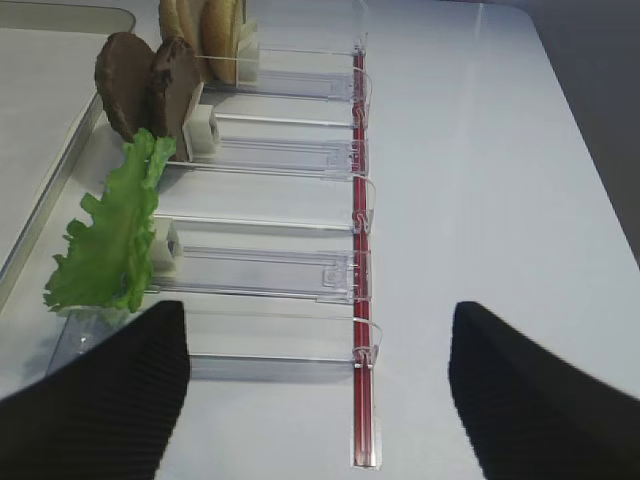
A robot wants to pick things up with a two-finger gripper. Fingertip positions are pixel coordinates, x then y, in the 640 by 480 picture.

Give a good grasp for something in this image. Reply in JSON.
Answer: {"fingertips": [[66, 220], [197, 208]]}

